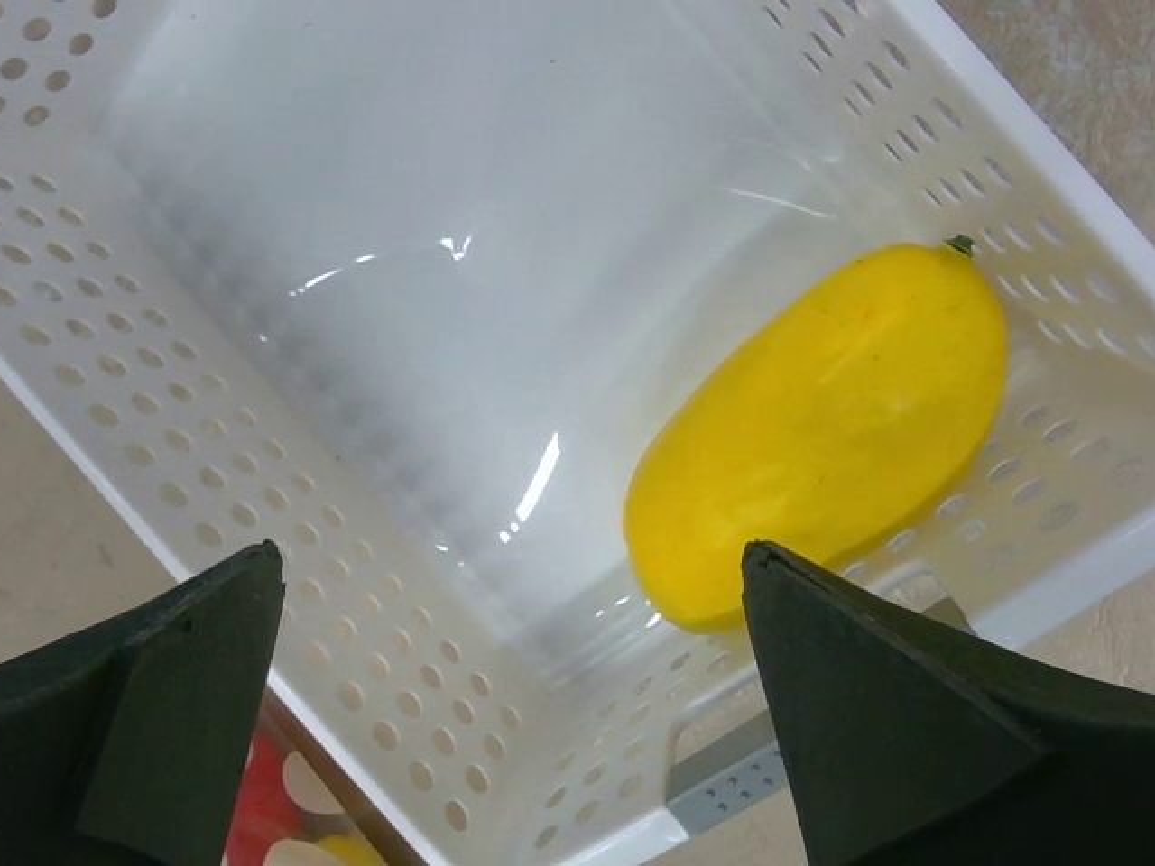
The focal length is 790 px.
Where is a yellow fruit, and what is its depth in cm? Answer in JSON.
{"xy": [829, 432], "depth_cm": 18.8}
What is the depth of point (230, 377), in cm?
26.8
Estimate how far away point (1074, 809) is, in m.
0.063
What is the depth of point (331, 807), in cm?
30.2
